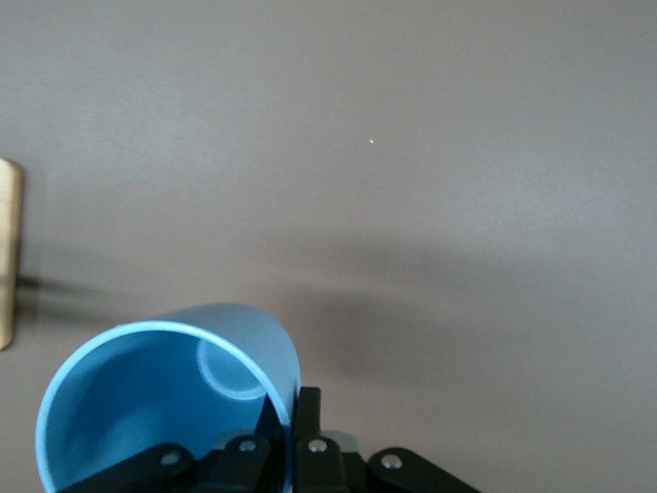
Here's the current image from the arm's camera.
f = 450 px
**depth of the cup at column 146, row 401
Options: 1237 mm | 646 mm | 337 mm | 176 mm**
176 mm

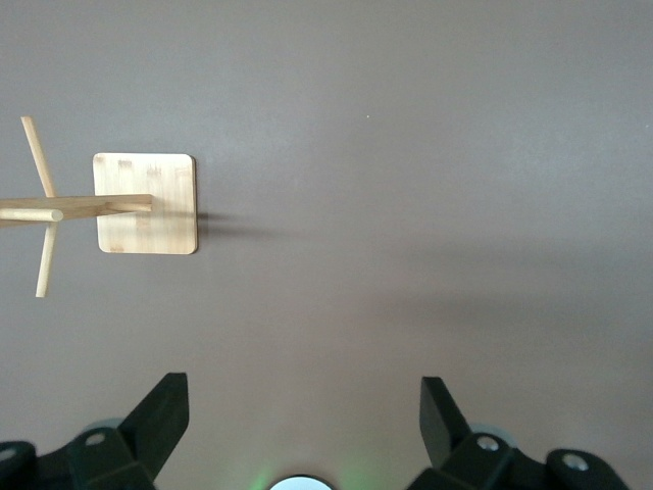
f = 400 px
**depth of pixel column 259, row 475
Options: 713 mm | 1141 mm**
713 mm

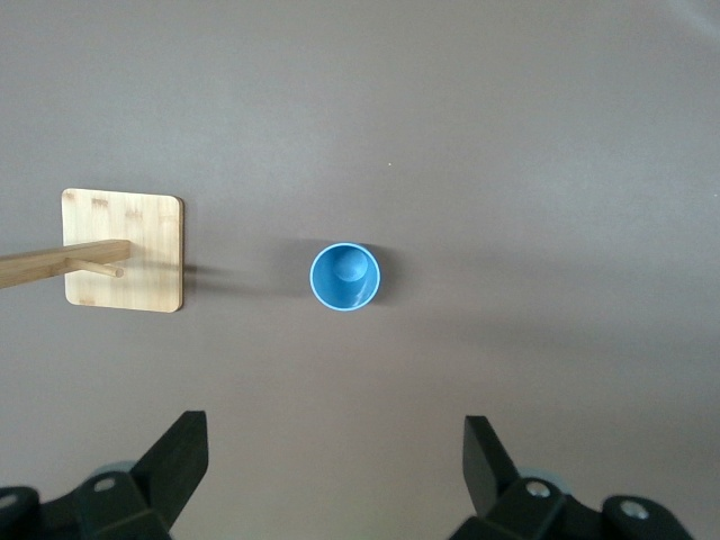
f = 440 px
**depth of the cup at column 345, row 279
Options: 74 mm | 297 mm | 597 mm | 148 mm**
597 mm

